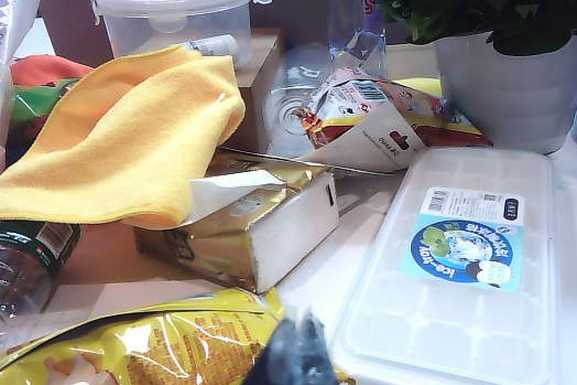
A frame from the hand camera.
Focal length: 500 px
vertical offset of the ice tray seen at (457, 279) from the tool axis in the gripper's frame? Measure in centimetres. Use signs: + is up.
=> -15.0
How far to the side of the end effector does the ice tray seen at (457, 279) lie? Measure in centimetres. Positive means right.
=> +7.5
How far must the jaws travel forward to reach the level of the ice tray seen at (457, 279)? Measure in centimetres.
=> 14.9
